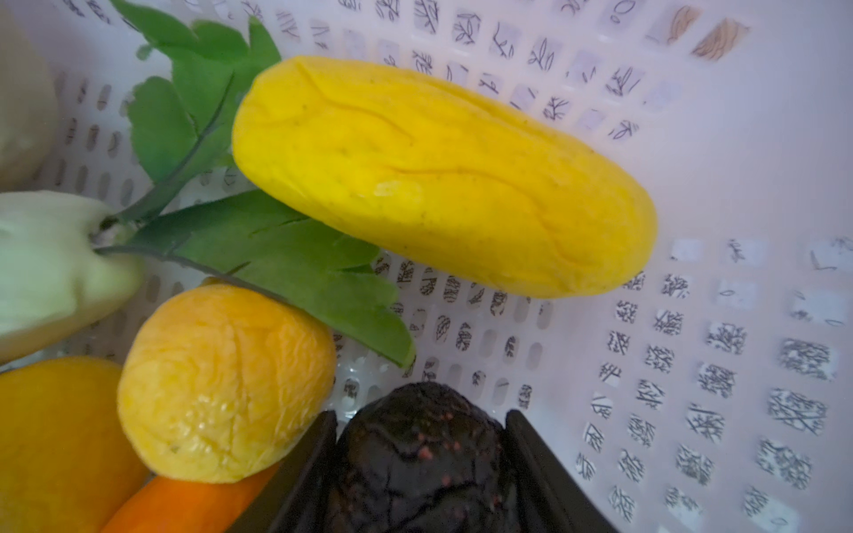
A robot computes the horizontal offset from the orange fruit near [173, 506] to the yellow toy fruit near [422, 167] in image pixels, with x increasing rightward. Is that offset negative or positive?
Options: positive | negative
positive
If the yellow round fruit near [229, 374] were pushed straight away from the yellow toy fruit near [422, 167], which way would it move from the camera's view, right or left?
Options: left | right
left
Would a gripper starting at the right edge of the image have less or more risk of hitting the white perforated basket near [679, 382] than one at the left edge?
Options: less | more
more
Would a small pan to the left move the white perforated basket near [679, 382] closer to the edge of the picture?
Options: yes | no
yes
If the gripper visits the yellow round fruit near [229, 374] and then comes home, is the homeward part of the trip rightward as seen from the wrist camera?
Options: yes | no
yes
